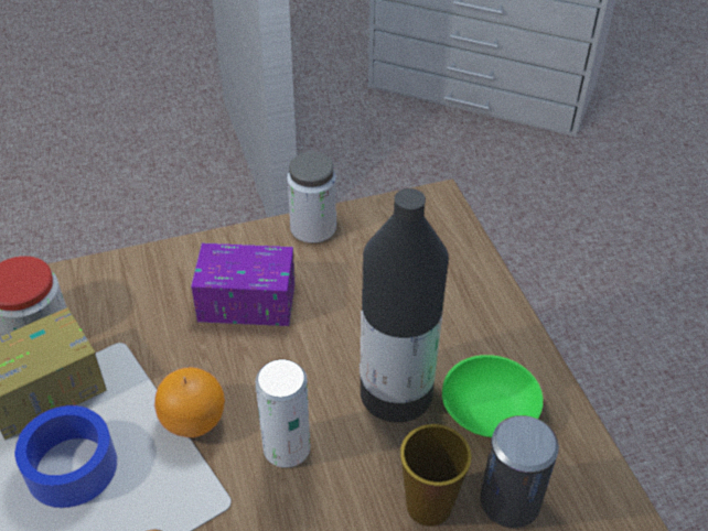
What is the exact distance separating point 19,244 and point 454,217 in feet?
4.363

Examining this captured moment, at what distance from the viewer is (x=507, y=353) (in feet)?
3.693

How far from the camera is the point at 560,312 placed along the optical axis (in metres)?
2.070

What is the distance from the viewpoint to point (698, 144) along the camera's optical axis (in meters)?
2.505

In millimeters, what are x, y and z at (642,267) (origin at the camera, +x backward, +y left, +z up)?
(-2173, -696, -4)

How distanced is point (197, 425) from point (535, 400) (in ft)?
1.274

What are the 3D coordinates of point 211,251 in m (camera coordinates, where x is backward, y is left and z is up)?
(-1.150, 0.182, 0.018)

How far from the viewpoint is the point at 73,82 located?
269.1cm

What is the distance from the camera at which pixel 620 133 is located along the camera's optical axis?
8.324ft

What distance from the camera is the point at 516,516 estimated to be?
0.936 m

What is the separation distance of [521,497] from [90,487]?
45.3 cm

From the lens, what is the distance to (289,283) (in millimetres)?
1131

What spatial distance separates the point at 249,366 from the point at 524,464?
38.2 centimetres

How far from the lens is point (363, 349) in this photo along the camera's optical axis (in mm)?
1000

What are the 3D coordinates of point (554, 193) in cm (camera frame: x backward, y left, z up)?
(-235.8, -52.4, 18.9)

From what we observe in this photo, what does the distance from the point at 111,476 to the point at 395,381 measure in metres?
0.329

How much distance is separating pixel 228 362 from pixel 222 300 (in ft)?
0.258

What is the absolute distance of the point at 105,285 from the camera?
47.24 inches
